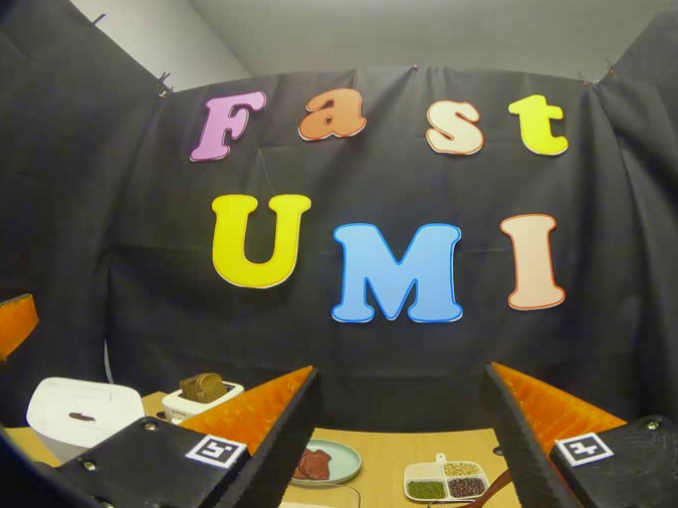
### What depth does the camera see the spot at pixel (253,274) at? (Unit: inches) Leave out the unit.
35.2

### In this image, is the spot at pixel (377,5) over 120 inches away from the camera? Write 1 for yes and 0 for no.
0

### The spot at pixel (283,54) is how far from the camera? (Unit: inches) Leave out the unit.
88.1

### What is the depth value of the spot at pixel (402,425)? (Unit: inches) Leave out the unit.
29.6

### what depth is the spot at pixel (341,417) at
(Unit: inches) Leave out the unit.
31.0

